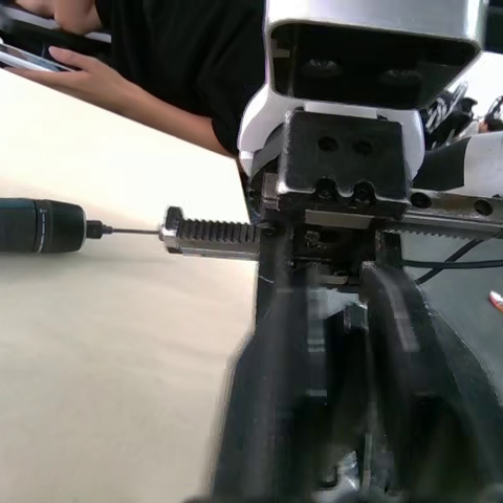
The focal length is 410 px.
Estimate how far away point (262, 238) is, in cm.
12.9
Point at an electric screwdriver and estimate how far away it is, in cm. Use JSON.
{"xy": [29, 225], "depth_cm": 26.6}
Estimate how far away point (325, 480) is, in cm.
6.8
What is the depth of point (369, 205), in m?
0.108
